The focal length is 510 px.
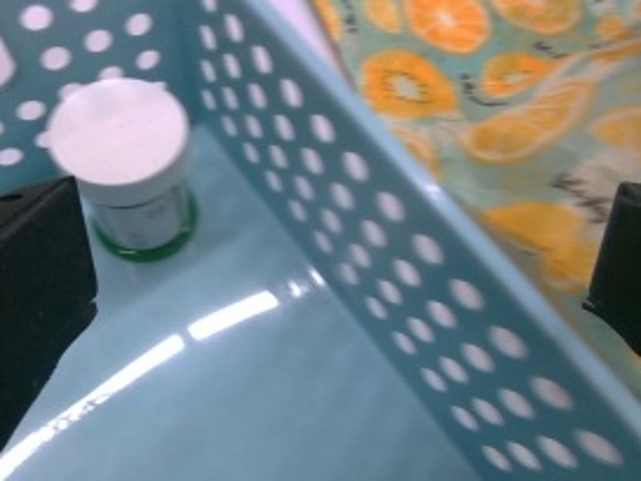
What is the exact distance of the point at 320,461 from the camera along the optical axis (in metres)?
0.170

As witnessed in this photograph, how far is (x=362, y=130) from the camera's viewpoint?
0.432ft

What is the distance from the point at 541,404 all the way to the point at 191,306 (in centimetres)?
11.9

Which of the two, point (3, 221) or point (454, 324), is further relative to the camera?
point (454, 324)

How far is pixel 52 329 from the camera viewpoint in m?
0.076

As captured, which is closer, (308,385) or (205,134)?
(308,385)

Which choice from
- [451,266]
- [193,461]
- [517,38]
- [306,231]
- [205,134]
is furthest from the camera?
[517,38]

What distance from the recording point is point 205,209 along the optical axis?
20.4 cm

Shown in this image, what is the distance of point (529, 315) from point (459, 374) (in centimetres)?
4.2

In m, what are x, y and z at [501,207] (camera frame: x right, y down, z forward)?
(0.067, -0.012, 0.189)

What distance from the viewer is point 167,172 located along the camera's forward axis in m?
0.150

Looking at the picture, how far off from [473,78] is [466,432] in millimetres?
167

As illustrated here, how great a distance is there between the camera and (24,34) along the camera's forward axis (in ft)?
0.493

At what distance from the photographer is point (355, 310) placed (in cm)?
18.9

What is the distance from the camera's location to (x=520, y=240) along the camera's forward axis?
18.3 centimetres

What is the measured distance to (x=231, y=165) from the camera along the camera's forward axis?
21.3 cm

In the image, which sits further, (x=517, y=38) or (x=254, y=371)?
(x=517, y=38)

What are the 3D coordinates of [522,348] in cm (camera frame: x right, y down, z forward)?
(4.8, 2.6, 12.2)

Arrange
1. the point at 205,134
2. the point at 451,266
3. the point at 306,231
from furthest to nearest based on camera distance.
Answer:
1. the point at 205,134
2. the point at 306,231
3. the point at 451,266

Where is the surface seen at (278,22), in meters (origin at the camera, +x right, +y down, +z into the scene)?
(-0.012, -0.061, 0.141)

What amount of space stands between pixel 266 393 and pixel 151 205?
7.5cm

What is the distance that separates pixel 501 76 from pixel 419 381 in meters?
0.162
